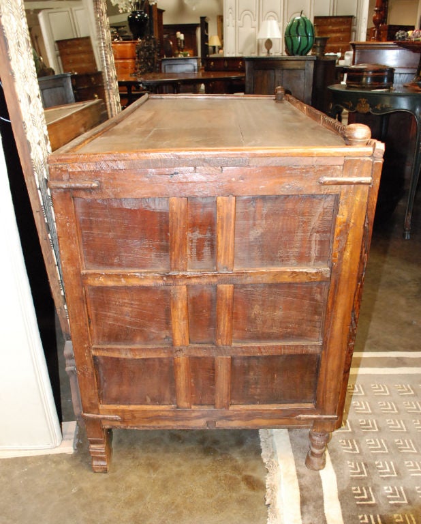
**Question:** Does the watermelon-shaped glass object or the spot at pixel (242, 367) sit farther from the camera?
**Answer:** the watermelon-shaped glass object

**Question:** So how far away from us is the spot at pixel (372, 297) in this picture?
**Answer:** around 3.43 m

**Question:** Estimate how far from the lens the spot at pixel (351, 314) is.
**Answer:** around 2.35 m

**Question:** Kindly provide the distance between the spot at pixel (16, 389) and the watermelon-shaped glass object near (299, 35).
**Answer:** around 3.26 m

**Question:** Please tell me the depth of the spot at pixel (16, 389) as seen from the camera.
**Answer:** around 2.54 m

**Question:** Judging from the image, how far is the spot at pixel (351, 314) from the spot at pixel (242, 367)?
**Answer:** around 0.43 m

